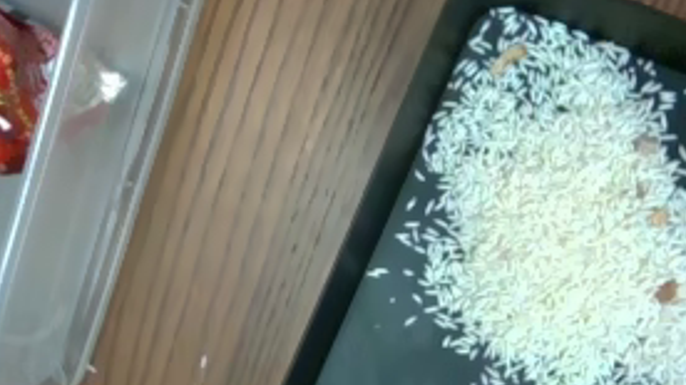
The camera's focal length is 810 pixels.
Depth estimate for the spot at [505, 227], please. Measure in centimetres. 34.9cm
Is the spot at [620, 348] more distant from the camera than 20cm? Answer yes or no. yes
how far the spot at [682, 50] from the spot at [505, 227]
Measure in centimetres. 9.6cm
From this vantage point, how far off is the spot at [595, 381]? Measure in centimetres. 34.6cm
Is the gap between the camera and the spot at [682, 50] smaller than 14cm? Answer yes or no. no
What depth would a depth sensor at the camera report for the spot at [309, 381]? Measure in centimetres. 36.6cm
